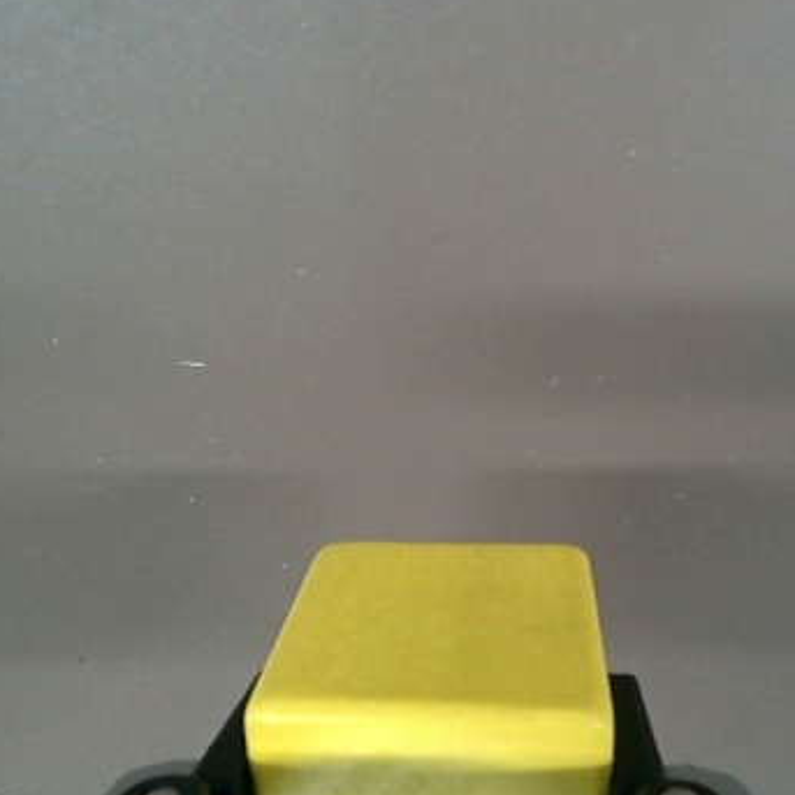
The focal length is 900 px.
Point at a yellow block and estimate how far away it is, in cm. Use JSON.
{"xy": [429, 712], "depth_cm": 11.8}
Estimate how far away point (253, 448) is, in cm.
27.3
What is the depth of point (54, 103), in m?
0.244
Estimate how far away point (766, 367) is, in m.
0.277
